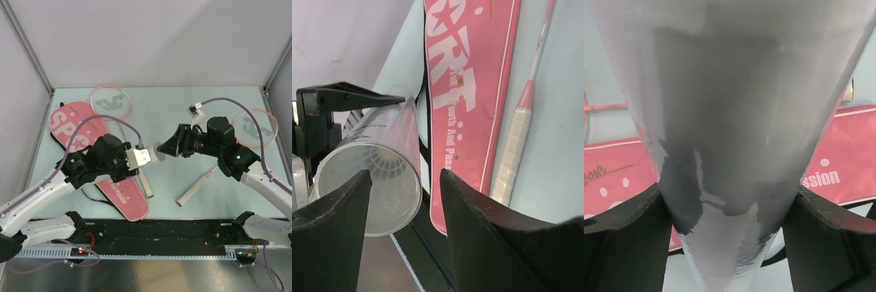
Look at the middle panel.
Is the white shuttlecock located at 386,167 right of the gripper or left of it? left
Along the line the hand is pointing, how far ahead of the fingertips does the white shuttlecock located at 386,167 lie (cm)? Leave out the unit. 2.9
